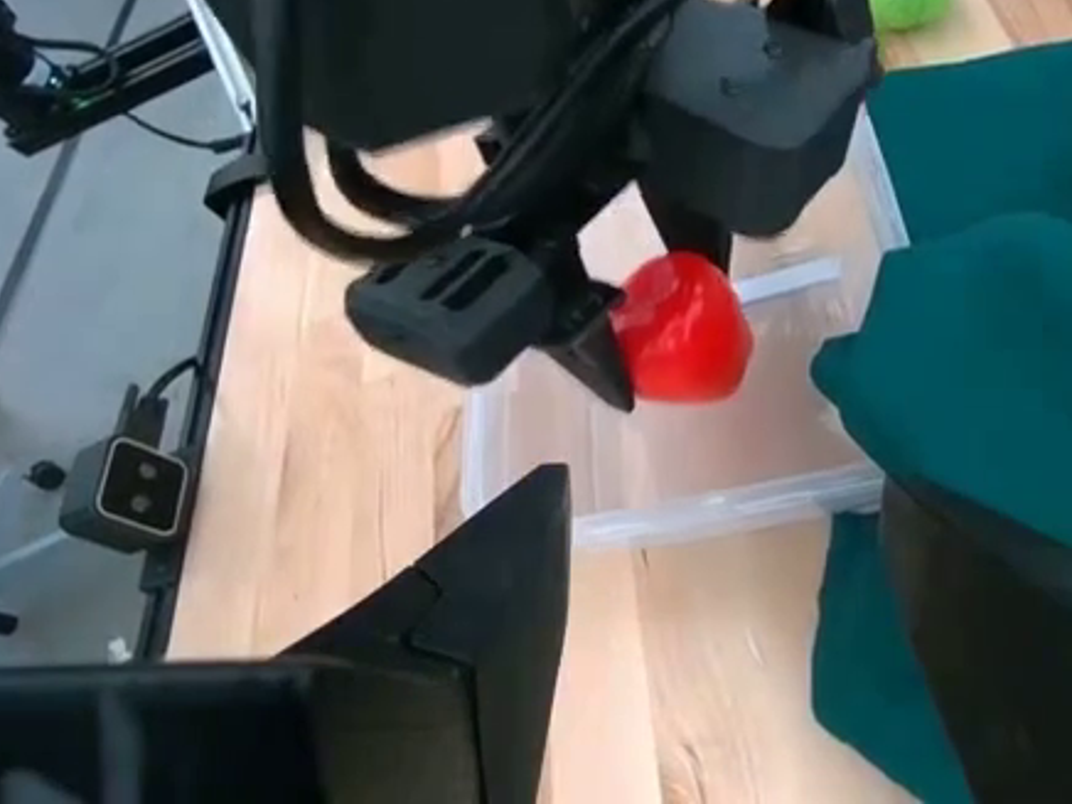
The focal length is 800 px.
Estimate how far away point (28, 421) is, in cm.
184.8
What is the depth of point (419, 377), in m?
0.417
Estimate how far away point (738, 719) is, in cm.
28.2
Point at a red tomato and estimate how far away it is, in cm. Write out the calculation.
Position in the image: (679, 323)
Opposite edges: (657, 260), (706, 402)
Size in pixels = sqrt((706 - 657)**2 + (402 - 260)**2) = 150 px
Actual size ~ 5.6 cm
Depth = focal length * actual size / size in pixels = 800 * 5.6 / 150 = 29.9 cm
